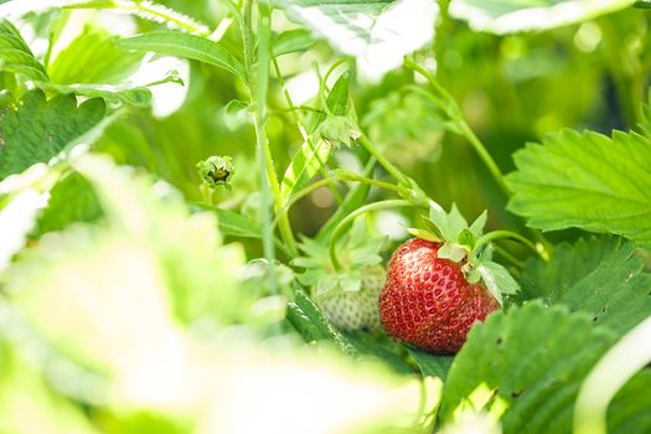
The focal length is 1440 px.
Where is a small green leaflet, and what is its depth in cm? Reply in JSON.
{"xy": [315, 144], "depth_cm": 39.7}
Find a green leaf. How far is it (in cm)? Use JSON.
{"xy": [186, 48], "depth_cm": 38.1}
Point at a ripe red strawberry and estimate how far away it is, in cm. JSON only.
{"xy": [430, 299], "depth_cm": 39.0}
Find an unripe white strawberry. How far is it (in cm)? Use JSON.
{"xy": [355, 303], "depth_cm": 41.1}
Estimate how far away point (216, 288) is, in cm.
27.8
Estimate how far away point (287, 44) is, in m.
0.405
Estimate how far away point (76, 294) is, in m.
0.263
